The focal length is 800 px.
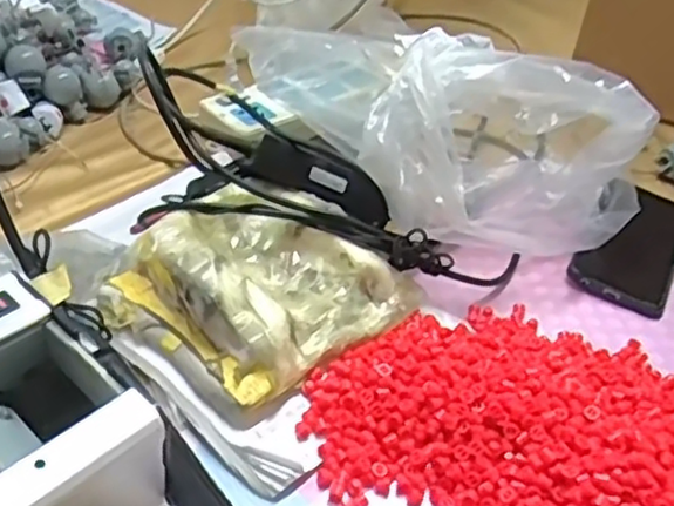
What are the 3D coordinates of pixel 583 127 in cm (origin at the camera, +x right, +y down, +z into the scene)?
(26.3, -13.5, 88.7)

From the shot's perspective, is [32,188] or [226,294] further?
[32,188]

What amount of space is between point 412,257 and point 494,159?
297 millimetres

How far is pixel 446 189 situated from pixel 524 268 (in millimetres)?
152

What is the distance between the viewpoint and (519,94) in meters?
0.68

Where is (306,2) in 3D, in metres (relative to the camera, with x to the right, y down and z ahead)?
(-0.039, -0.316, 1.013)

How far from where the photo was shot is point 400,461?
51.0 centimetres

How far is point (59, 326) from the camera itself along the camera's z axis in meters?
0.37

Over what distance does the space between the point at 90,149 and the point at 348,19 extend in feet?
1.34

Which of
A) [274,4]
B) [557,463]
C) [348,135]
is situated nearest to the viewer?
[557,463]

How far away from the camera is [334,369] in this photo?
0.55 meters

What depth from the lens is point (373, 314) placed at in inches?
23.48

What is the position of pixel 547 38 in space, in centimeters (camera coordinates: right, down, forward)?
(28.9, -29.6, 113.8)

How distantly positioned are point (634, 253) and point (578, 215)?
119 millimetres

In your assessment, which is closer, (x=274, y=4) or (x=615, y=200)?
(x=615, y=200)

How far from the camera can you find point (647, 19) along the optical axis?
117.6cm

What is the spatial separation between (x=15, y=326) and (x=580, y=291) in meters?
0.48

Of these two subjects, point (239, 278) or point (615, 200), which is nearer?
point (239, 278)

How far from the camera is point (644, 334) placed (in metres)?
0.66

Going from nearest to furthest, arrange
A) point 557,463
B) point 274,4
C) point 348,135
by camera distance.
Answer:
point 557,463, point 348,135, point 274,4

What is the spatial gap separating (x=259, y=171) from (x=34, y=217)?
8.04 inches

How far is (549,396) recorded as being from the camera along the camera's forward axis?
540 millimetres

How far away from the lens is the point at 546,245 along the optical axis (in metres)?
0.67
